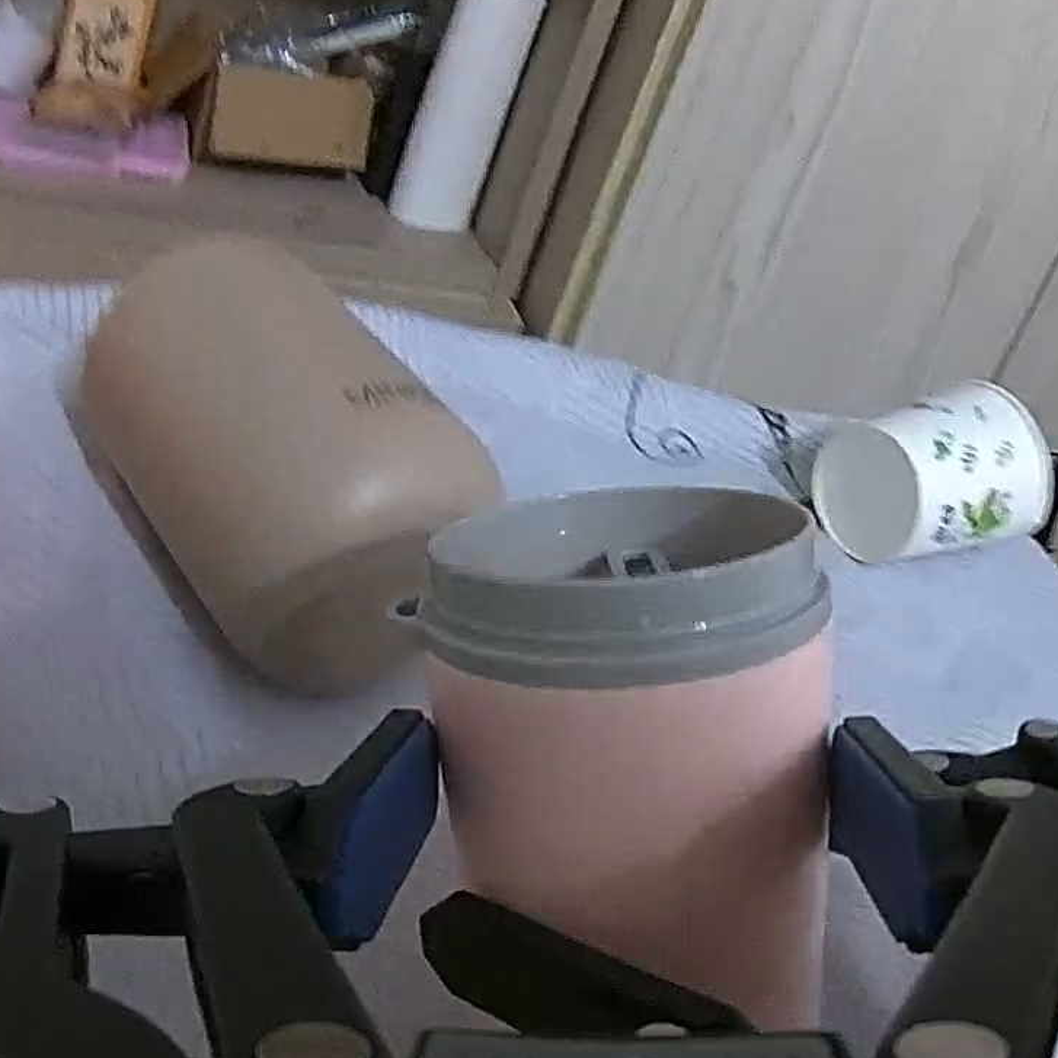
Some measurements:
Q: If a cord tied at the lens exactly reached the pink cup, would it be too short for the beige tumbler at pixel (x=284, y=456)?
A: yes
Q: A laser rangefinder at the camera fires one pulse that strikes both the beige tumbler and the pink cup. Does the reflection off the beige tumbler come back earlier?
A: no
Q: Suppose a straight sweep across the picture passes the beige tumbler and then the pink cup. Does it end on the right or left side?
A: right
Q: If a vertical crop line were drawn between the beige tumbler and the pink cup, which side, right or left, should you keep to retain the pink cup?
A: right
